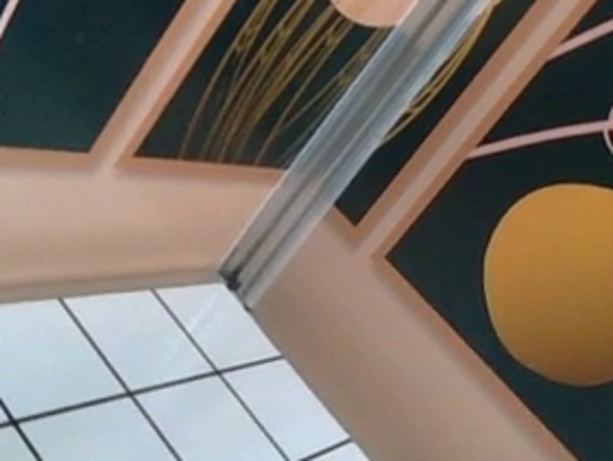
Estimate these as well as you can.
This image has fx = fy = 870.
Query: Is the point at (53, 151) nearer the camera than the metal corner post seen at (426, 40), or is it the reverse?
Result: the point at (53, 151)
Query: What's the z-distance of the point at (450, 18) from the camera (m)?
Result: 0.78 metres
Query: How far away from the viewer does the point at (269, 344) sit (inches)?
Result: 32 inches
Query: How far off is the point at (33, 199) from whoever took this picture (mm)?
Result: 631 millimetres
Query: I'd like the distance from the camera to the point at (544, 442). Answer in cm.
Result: 75 centimetres
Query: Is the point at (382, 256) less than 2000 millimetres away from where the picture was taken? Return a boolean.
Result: true
